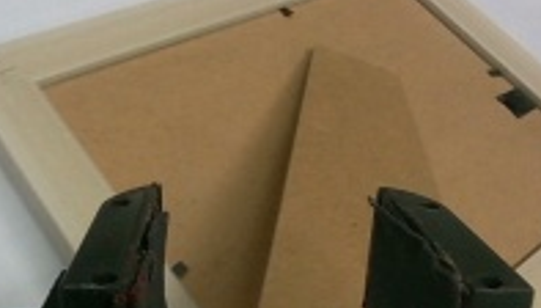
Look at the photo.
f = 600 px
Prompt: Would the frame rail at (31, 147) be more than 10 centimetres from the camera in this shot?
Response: yes

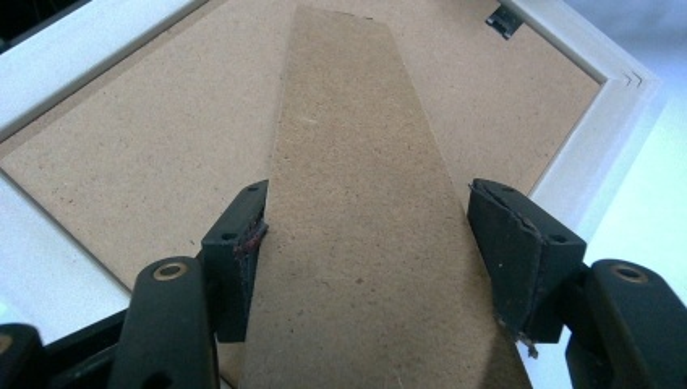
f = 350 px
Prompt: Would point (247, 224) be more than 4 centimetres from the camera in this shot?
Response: yes

